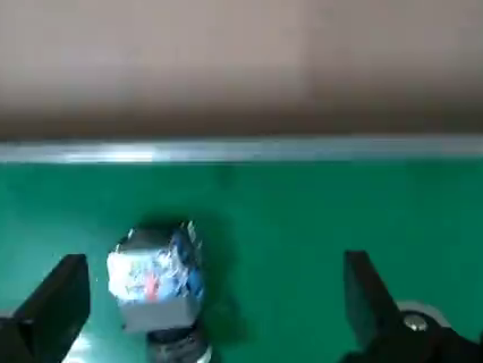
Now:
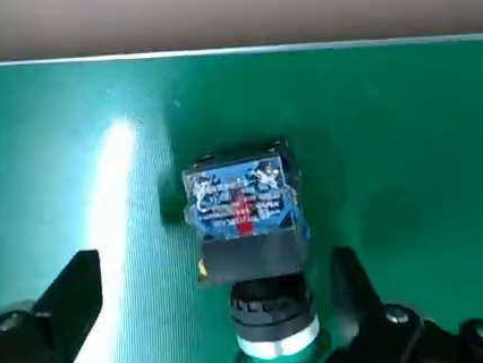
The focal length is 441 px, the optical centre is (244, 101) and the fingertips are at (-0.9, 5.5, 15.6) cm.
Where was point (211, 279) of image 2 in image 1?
[130, 329]
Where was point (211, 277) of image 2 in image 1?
[130, 327]
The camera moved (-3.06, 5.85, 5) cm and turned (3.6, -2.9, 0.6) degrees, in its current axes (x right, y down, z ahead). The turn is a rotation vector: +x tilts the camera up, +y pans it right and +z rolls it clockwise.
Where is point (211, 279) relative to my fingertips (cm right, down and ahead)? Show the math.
Match in image 1: (130, 329)
Lens distortion: small
Without the rotation = (130, 329) rotated by (-3.6, 2.9, -0.6) degrees = (153, 363)
Shift in y = 363 - 279 = 84 px
Pixels from centre = 363 - 101 = 262 px
Depth = (focal length * move down - pixels from centre * move ahead) / shift = (441 * 5.85 - 262 * 5) / 84 = (2579.85 - 1310) / 84 = 1269.85 / 84 = 15.1 cm
Right of the camera = (x - centre x) * depth / focal length = (211 - 244) * 15.1 / 441 = -1.1 cm
Down from the camera = (y - centre y) * depth / focal length = (279 - 101) * 15.1 / 441 = 6.1 cm
From the fingertips = (right, down, depth) - fingertips = (-1.1, 6.1, 15.1) - (-0.9, 5.5, 15.6) = (-0.2, 0.6, -0.5) cm
Between the fingers? yes
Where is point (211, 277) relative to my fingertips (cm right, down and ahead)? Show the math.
Match in image 1: (130, 327)
Lens distortion: small
Without the rotation = (130, 327) rotated by (-3.6, 2.9, -0.6) degrees = (153, 361)
Shift in y = 361 - 277 = 84 px
Pixels from centre = 361 - 101 = 260 px
Depth = (focal length * move down - pixels from centre * move ahead) / shift = (441 * 5.85 - 260 * 5) / 84 = (2579.85 - 1300) / 84 = 1279.85 / 84 = 15.2 cm
Right of the camera = (x - centre x) * depth / focal length = (211 - 244) * 15.2 / 441 = -1.1 cm
Down from the camera = (y - centre y) * depth / focal length = (277 - 101) * 15.2 / 441 = 6.1 cm
From the fingertips = (right, down, depth) - fingertips = (-1.1, 6.1, 15.2) - (-0.9, 5.5, 15.6) = (-0.2, 0.6, -0.4) cm
Between the fingers? yes
